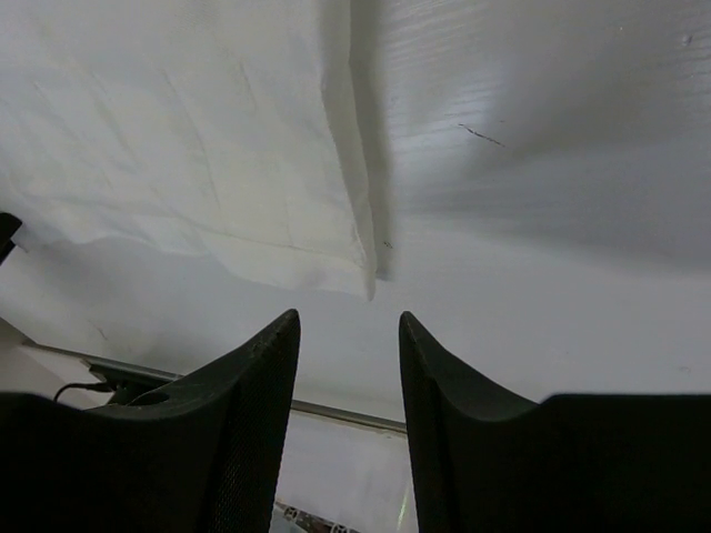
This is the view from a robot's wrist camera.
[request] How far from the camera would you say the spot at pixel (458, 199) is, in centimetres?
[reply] 16.8 cm
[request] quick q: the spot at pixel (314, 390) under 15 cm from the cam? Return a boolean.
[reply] false
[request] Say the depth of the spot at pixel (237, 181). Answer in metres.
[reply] 0.208 m
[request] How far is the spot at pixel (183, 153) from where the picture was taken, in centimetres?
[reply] 20.8 cm
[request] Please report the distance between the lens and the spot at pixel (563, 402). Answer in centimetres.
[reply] 3.4 cm
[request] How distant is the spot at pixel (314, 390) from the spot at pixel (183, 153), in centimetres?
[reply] 23.3 cm
